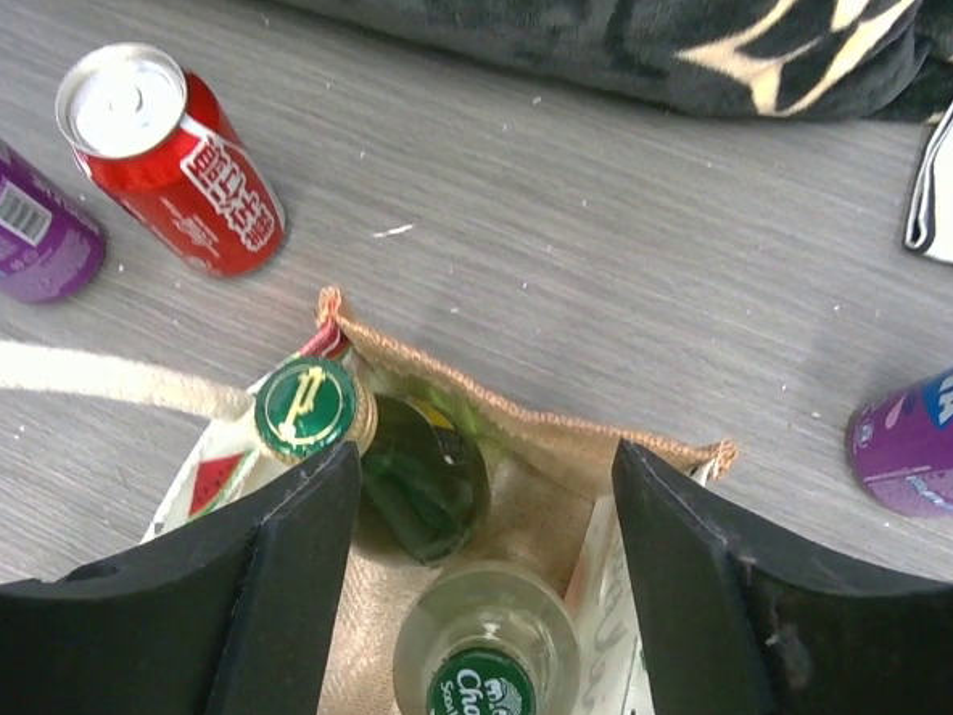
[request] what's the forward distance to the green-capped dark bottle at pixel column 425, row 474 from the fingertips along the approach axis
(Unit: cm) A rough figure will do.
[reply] Roughly 2 centimeters ahead of the tips.
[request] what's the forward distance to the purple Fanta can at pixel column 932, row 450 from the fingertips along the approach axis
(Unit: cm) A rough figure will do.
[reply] Roughly 6 centimeters ahead of the tips.
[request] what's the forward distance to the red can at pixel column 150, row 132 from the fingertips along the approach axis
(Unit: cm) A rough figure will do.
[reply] Roughly 16 centimeters ahead of the tips.
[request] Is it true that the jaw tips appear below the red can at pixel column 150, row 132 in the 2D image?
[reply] Yes.
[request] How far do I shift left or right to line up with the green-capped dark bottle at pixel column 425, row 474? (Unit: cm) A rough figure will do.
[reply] Roughly 2 centimeters left.
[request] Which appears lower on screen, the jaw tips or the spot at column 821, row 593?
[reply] In the 2D image, the spot at column 821, row 593 appears lower than the jaw tips.
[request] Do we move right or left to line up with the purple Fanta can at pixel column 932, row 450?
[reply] Right.
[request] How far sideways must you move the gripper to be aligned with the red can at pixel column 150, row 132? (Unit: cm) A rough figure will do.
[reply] It comes to 14 centimeters left.
